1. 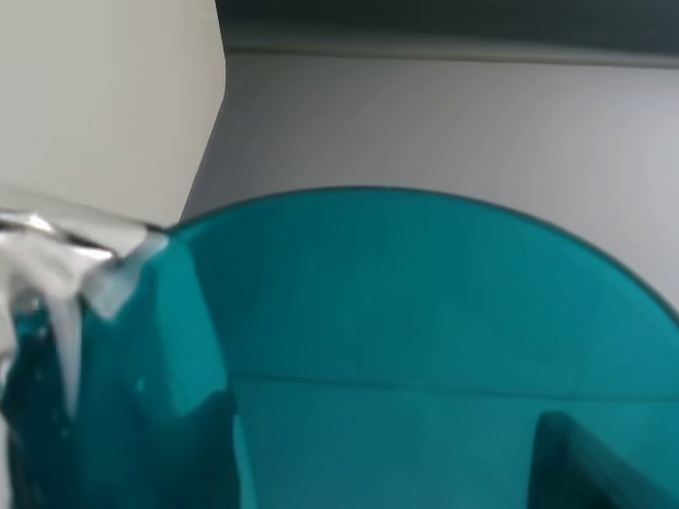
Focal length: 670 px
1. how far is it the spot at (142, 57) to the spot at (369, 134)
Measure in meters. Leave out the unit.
0.243
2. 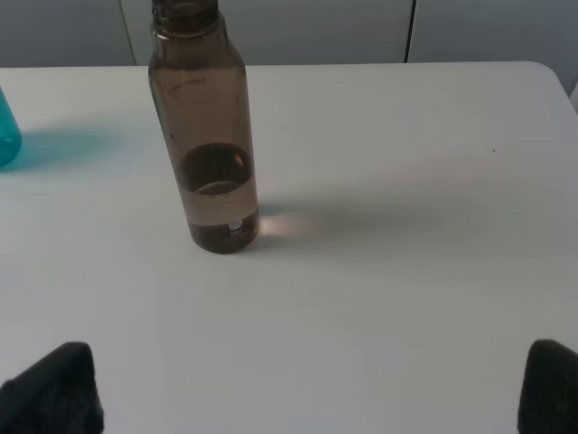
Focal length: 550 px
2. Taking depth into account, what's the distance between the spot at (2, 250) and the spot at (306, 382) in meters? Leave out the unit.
0.291
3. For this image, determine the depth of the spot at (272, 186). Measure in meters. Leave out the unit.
0.520
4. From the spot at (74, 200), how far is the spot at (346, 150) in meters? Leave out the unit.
0.266
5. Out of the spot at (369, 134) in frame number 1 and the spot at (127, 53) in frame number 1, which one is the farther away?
spot at (369, 134) in frame number 1
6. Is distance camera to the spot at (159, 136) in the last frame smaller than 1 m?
Yes
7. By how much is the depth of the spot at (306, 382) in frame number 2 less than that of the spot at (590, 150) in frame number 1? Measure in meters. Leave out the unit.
0.199
